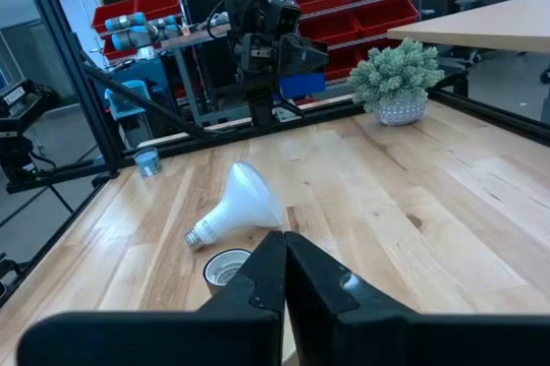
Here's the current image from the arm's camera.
The lightbulb is located 0.273 m from the end effector's fingertips.
